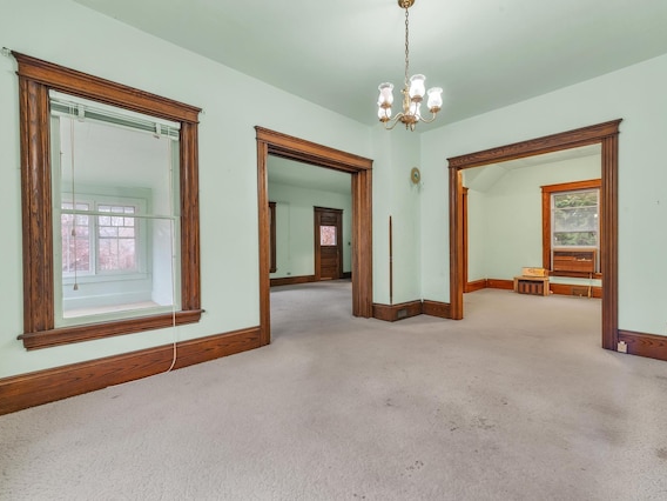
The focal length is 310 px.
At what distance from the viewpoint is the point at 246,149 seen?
10.4ft

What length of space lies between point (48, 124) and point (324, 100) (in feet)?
8.21

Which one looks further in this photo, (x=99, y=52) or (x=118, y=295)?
(x=118, y=295)

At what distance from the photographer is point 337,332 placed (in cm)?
379

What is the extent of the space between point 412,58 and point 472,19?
60cm

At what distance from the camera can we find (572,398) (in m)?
2.03

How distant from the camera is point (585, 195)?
6.33 meters

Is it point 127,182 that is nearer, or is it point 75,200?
point 75,200

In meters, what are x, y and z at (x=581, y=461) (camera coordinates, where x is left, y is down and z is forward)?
(-1.18, 1.00, 1.42)

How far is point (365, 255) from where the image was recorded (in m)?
4.49

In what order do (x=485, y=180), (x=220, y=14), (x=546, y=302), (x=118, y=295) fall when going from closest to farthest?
1. (x=220, y=14)
2. (x=118, y=295)
3. (x=546, y=302)
4. (x=485, y=180)

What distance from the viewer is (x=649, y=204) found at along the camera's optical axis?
9.15 ft

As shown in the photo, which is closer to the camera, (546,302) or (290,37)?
(290,37)

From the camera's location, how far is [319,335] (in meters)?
3.65

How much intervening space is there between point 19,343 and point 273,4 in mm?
2828

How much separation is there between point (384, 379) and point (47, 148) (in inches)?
113

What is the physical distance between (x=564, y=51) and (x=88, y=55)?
12.5ft

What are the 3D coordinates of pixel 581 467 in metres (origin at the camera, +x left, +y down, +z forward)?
(-1.14, 1.00, 1.38)

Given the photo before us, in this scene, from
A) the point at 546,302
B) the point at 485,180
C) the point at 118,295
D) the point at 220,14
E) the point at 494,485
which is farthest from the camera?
the point at 485,180

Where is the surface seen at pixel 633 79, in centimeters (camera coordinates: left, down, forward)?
(-287, -163, 286)

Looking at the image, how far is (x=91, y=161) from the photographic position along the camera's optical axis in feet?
8.53

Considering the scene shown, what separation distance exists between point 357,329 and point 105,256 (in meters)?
2.66

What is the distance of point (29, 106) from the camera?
2.15m
